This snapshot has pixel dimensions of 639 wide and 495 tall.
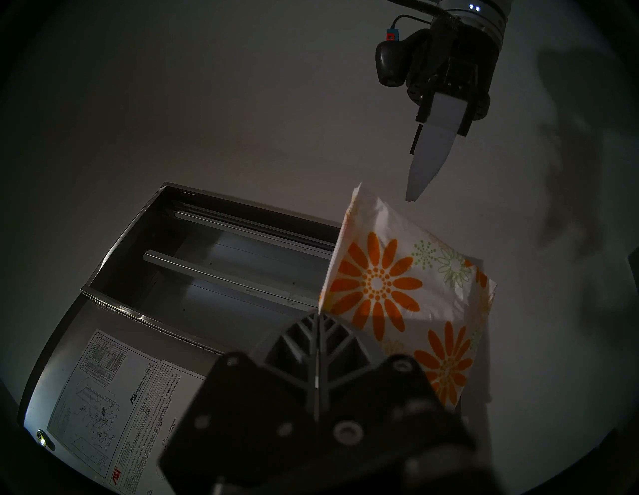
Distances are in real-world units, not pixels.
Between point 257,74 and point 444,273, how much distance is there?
2.182ft

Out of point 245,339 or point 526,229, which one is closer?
point 245,339

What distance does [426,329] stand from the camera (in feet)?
0.469

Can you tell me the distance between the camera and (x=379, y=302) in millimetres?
141

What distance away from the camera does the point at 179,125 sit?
0.718 meters

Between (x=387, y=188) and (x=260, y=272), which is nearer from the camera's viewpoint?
(x=260, y=272)

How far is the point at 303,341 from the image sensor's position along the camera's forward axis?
0.102 m

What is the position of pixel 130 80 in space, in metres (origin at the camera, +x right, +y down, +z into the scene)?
(-0.604, -0.540, 0.626)

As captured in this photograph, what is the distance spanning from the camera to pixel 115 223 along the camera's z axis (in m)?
0.534

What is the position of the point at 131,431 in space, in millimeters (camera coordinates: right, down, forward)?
(-254, 249, 258)

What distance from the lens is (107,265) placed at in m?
0.400

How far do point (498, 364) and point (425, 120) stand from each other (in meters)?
0.464

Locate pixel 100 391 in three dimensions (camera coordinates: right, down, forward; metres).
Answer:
(-0.321, 0.211, 0.280)

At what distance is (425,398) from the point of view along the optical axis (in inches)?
2.45

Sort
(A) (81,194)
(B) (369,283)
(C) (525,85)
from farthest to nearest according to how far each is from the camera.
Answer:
(A) (81,194), (C) (525,85), (B) (369,283)

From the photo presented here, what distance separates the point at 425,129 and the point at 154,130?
0.923 meters

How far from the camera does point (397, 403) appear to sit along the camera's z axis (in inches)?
2.37

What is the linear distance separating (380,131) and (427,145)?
19.14 inches

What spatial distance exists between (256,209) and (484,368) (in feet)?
1.748

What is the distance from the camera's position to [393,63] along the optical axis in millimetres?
212

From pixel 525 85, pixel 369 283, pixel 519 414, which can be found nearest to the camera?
pixel 369 283

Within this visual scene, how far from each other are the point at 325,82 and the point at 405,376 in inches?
25.65

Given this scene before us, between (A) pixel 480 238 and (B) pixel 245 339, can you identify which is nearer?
(B) pixel 245 339
